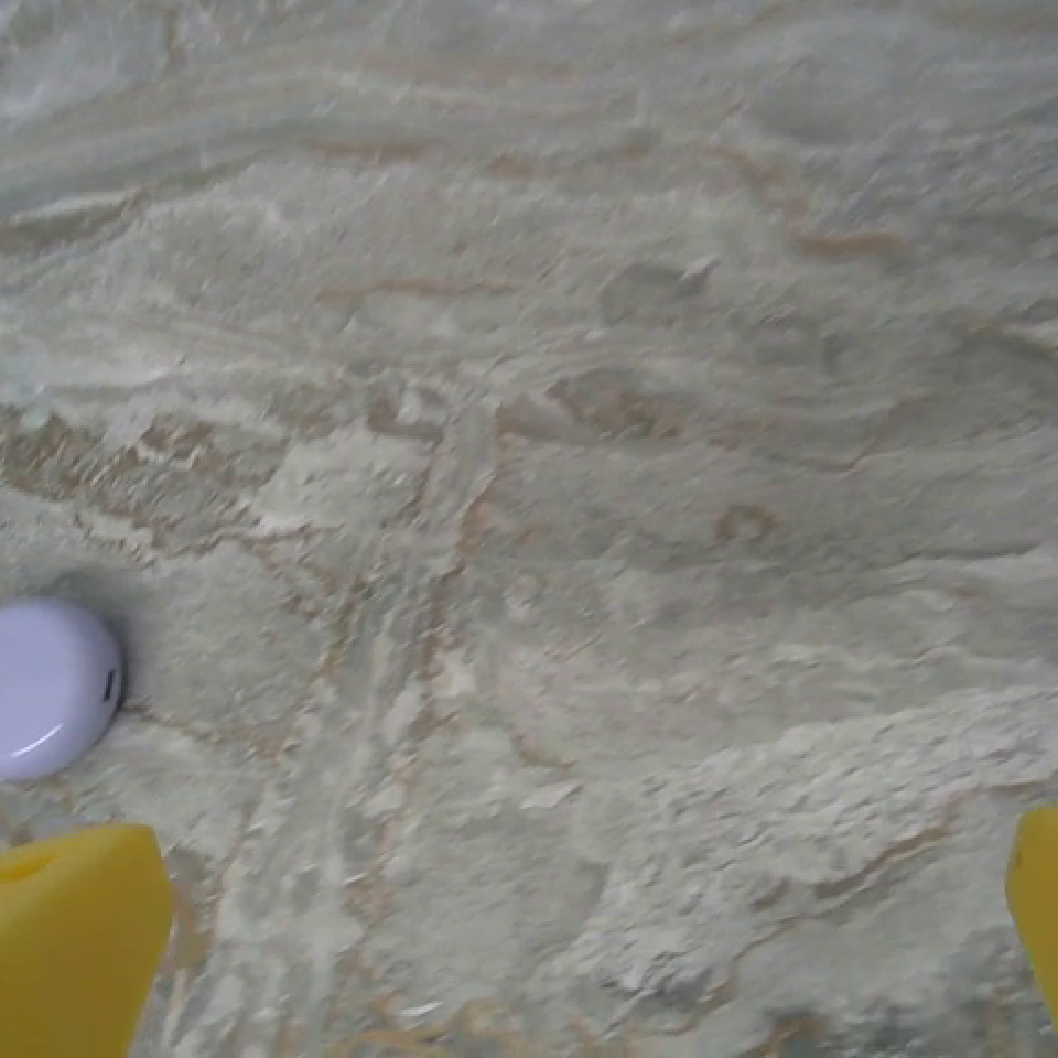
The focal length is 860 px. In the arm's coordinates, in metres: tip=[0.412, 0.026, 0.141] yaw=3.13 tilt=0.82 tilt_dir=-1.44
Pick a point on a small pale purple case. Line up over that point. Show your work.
Small pale purple case: at (29, 682)
Where the gripper would land: (668, 860)
Gap right in the picture ≈ -0.166 m
Gap up in the picture ≈ 0.046 m
Picture right, in the arm's axes = (cos(yaw), sin(yaw)) = (cos(3.13), sin(3.13)) = (-1.000, 0.012)
Picture up, in the arm's axes = (-sin(yaw), cos(yaw)) = (-0.012, -1.000)
Move = gap right × picture right + gap up × picture up = -0.166 × (-1.000, 0.012) + 0.046 × (-0.012, -1.000) = (0.165, -0.048) m
New position = tip + move = (0.412, 0.026) + (0.165, -0.048) = (0.577, -0.022) m
Distance to move = √(0.165² + (-0.048)²) = 0.172 m
Lined up before the move (within 0.02 m)? 0.172 ≥ 0.02, so no
